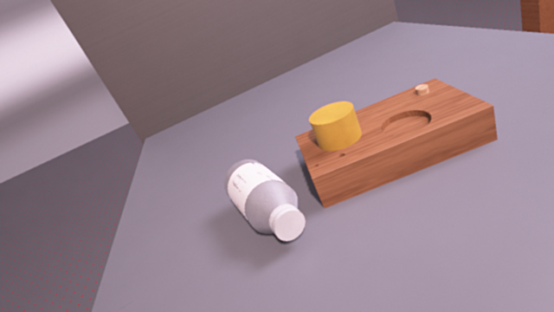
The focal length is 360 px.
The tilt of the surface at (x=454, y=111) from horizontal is 0 deg.
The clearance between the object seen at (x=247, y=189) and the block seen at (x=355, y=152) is 2.0 cm.
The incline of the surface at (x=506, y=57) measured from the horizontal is 0 deg.
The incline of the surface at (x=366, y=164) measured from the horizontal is 90 deg.
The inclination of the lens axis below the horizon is 26 deg.
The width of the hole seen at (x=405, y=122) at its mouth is 5.0 cm.
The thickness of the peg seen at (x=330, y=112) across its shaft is 4.9 cm.
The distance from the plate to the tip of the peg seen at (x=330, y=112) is 3.3 cm.
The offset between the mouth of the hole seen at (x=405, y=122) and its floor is 0.8 cm.
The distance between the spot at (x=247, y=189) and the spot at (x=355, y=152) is 11.4 cm.
